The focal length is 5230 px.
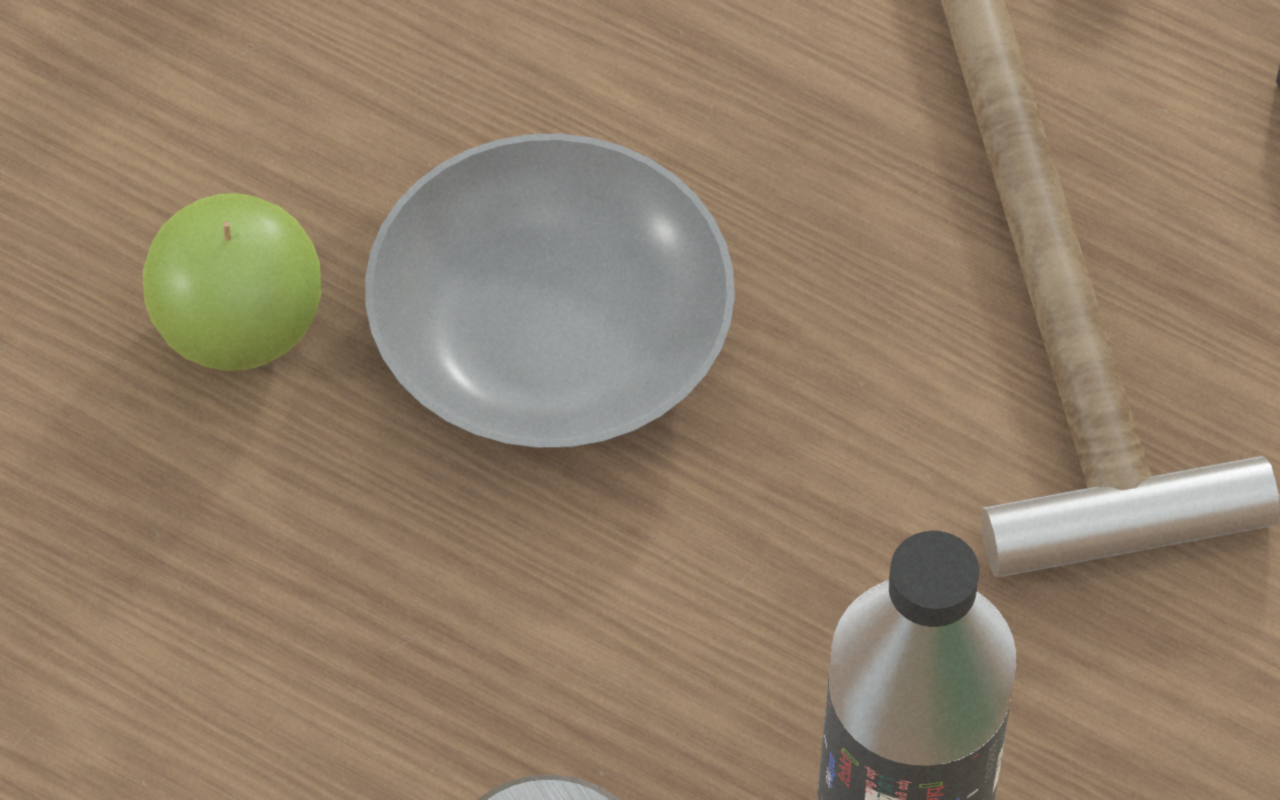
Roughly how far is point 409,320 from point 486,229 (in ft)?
0.177

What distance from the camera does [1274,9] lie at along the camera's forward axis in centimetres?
212.6

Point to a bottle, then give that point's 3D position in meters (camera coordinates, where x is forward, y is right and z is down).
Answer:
(919, 683), at (1.781, 0.095, 0.097)

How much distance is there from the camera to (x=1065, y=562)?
6.500ft

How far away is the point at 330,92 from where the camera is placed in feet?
6.888

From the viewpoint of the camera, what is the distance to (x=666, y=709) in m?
1.959

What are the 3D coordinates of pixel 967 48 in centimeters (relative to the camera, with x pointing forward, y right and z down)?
(208.9, 13.1, -14.0)

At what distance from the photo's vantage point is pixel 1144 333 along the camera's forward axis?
2046 mm

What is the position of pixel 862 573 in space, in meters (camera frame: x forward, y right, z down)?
(1.990, 0.085, 0.066)

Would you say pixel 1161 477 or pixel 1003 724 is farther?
pixel 1161 477

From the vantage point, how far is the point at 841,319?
6.719ft

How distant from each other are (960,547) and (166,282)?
0.380 meters

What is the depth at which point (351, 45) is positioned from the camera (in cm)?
211.1

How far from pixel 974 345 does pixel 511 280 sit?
0.183 meters

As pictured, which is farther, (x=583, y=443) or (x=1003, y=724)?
(x=583, y=443)

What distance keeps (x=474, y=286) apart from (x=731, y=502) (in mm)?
137

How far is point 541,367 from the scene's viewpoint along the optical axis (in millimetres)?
2030
